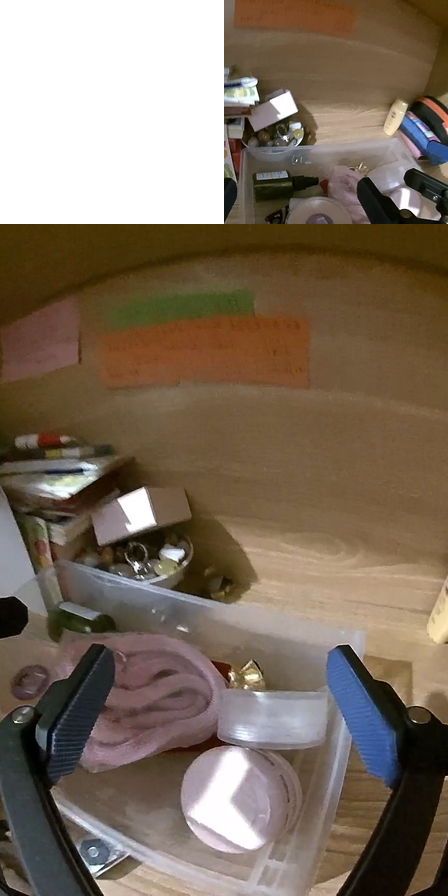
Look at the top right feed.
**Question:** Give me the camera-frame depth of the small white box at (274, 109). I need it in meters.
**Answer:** It's 0.223 meters away.

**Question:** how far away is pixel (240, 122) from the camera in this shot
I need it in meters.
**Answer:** It's about 0.181 meters away.

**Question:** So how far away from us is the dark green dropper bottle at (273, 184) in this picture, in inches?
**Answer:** Roughly 7.2 inches.

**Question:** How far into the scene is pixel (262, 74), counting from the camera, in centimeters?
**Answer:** 25.6 centimeters from the camera.

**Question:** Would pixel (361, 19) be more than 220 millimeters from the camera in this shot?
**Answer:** yes

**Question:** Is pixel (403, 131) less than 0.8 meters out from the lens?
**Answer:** yes

